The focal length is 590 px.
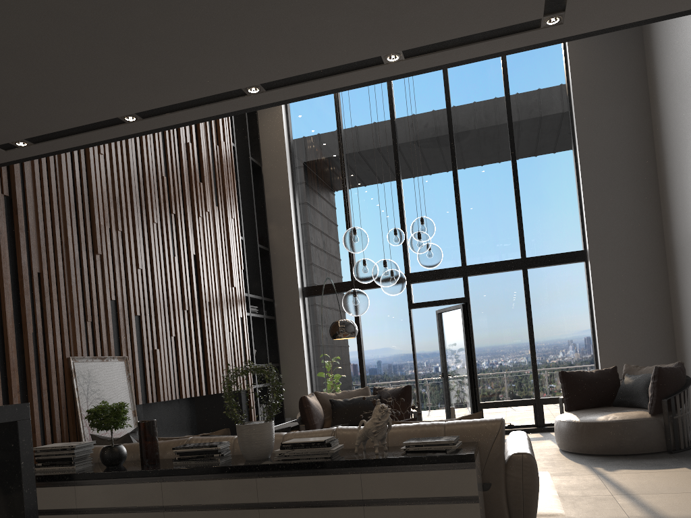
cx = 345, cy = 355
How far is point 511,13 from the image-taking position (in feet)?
8.48

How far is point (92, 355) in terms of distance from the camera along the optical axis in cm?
492

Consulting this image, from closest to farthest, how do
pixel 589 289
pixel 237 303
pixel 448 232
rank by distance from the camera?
pixel 237 303
pixel 589 289
pixel 448 232

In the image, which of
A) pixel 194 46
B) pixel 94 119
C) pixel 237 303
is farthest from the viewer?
pixel 237 303

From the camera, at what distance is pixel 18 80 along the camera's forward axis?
276 centimetres

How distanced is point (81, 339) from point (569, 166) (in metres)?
7.02

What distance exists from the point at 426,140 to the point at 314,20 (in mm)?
6942

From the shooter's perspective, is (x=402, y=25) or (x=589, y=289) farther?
(x=589, y=289)

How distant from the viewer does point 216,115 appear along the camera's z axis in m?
3.32

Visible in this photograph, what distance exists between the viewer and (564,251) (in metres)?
8.53

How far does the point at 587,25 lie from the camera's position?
2.74 meters

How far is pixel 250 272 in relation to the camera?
901 centimetres

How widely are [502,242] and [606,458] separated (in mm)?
3866

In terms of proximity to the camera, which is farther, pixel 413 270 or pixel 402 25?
pixel 413 270

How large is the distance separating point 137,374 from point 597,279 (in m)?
6.16

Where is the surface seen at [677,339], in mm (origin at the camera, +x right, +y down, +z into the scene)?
(4378, -204, 7781)

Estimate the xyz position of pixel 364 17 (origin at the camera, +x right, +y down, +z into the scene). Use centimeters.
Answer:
(8, -144, 252)

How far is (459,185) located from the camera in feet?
29.3

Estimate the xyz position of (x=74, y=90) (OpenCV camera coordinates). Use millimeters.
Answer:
(-1327, -1299, 2893)

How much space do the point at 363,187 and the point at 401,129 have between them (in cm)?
104

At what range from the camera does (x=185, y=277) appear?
21.4 feet

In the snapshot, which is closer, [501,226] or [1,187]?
[1,187]

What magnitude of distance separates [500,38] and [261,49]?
1.12 metres
